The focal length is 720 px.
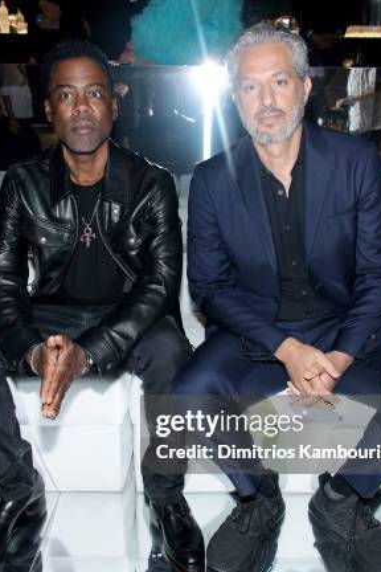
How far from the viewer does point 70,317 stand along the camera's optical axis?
7.02 ft

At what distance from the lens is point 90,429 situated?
2.03 meters

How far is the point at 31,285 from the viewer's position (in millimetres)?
2222

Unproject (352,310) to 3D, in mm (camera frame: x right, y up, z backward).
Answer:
(431, -65, -1908)

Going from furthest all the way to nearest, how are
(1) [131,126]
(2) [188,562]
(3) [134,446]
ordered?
(1) [131,126] > (3) [134,446] > (2) [188,562]

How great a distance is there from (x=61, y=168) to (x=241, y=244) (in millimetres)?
591

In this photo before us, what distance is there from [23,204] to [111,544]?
981 mm

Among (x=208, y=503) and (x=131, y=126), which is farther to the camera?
(x=131, y=126)

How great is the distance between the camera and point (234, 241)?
1954 mm

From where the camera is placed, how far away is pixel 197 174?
202cm

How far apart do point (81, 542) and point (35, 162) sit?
109cm

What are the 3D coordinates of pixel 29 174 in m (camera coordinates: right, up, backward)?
(-0.47, 0.33, -2.11)

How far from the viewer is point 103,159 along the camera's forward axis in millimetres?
2121

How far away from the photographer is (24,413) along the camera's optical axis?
2037 millimetres

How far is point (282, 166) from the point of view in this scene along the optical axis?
1.97 metres

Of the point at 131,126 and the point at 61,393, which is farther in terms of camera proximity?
the point at 131,126

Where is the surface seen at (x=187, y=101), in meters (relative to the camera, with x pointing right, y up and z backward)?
(-0.01, 0.72, -2.82)

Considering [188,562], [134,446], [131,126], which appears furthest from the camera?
[131,126]

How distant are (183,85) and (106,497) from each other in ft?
5.17

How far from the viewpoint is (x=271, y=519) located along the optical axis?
1936 millimetres

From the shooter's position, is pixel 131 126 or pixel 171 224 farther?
pixel 131 126

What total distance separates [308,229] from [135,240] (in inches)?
19.6

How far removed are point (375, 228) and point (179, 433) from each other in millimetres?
754
